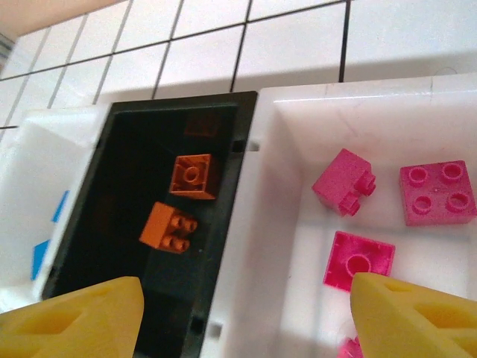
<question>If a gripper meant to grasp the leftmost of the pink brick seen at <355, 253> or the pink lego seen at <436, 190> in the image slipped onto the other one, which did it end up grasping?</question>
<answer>the pink lego</answer>
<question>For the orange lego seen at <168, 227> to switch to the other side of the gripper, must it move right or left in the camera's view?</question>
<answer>right</answer>
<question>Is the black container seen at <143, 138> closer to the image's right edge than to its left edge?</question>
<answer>no</answer>
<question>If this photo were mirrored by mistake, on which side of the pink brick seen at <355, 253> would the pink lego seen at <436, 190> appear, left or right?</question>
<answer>left</answer>
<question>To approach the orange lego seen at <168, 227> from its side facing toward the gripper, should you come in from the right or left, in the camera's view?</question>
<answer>right</answer>
